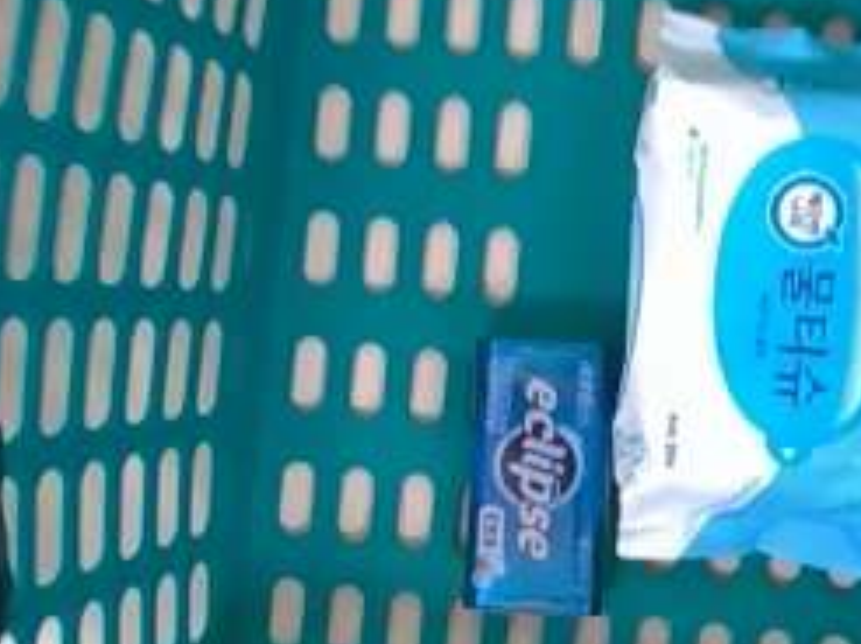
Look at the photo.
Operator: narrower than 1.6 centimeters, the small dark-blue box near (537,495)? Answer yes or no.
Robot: No
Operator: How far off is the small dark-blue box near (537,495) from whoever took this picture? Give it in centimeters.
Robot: 38.1
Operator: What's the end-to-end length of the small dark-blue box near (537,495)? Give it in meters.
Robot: 0.075
